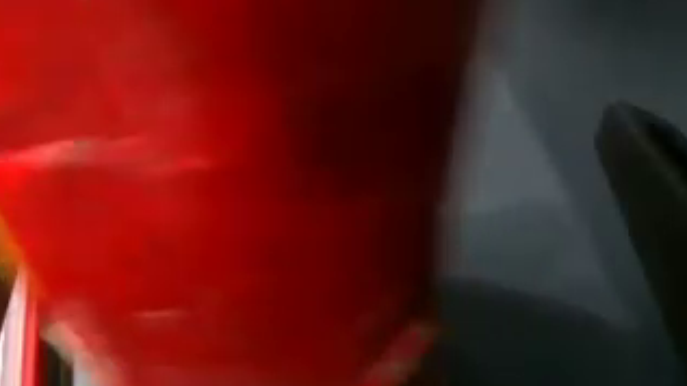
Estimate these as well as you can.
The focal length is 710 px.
Determine the distance from the spot at (538, 228) to the spot at (44, 374). (Unit: centimetres)

13.8

Checking: how far is the spot at (590, 380) from the spot at (607, 66)? (Unit: centimetres)

10.6

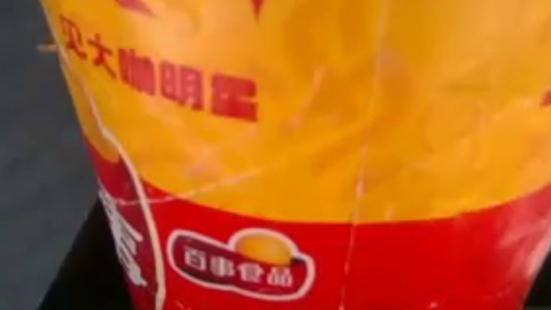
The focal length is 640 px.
Determine the distance from the spot at (57, 240) to the spot at (18, 238). (Unit: centimetres)

2.3

Checking: how far is the spot at (34, 293) from the spot at (61, 205)? (Unit: centimetres)

4.8

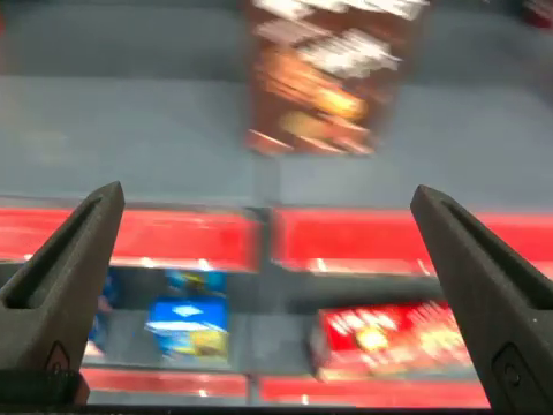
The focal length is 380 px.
Determine the distance from the spot at (139, 125) to the spot at (484, 340). (Unit: centimetres)

26.9

Checking: how far is the spot at (386, 362) from the spot at (506, 118)? (Unit: centimetres)

41.9

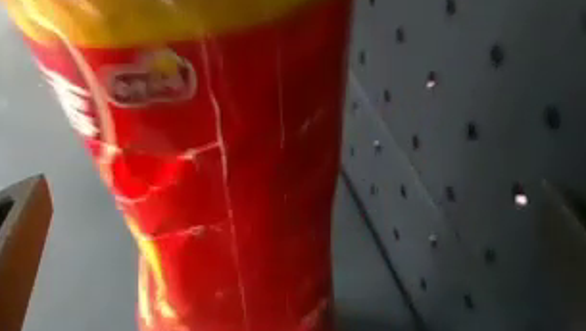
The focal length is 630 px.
Determine the distance from the spot at (208, 118) to the spot at (271, 83). (Unit: centimetres)

1.0

Checking: how far is the spot at (390, 131) from the spot at (517, 120)? (Unit: centimetres)

7.9

